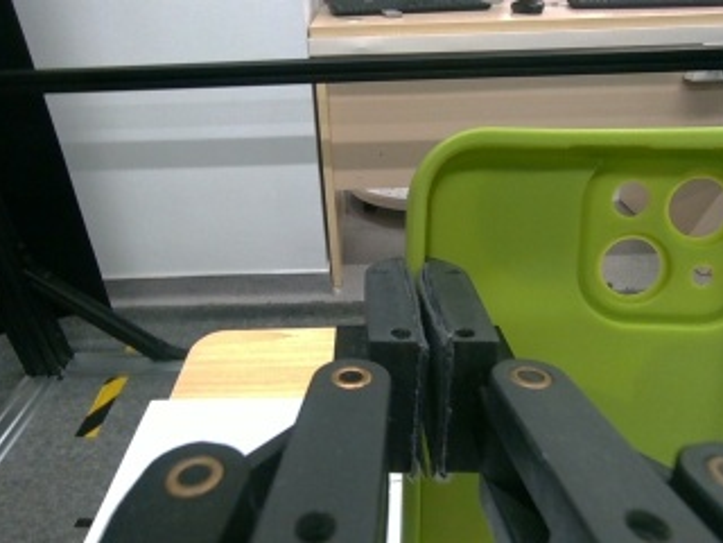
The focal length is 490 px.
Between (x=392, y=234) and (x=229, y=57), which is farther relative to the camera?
(x=392, y=234)

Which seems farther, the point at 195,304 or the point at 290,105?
the point at 195,304

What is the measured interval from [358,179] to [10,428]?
104.3 centimetres

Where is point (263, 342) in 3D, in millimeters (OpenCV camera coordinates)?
(-81, 59, 403)

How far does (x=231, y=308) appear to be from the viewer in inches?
57.76

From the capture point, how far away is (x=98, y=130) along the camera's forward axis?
48.80 inches

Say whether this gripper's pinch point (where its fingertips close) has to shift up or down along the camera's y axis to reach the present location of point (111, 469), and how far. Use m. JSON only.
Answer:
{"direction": "down", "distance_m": 0.417}

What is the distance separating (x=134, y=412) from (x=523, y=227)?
1269 millimetres

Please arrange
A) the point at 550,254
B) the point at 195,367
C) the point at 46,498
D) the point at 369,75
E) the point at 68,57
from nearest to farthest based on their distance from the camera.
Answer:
the point at 550,254, the point at 195,367, the point at 369,75, the point at 46,498, the point at 68,57

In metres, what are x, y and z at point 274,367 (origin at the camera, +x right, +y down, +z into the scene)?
(-0.067, 0.074, 0.377)

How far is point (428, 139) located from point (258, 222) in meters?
0.523

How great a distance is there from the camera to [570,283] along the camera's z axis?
0.108 metres

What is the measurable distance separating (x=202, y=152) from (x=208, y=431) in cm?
110.3

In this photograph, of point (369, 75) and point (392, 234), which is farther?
point (392, 234)

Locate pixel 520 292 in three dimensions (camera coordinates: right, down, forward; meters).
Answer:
(0.034, 0.005, 0.106)

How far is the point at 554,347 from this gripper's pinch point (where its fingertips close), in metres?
0.036

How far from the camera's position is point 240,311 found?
1.458 m

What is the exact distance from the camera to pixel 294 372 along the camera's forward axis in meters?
0.371

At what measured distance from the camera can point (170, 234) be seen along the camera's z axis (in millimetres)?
1400

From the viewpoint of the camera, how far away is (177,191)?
1330 millimetres

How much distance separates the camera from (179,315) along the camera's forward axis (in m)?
1.448

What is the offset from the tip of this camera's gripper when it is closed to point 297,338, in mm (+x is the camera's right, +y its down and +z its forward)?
(-63, 48, 293)

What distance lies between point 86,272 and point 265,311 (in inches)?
18.83

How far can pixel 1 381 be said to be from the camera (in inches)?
49.32

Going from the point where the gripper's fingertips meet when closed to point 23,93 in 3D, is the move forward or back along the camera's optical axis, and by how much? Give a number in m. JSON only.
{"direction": "forward", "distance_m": 0.806}

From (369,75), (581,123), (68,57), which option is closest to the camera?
(369,75)

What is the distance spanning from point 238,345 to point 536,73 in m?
0.790
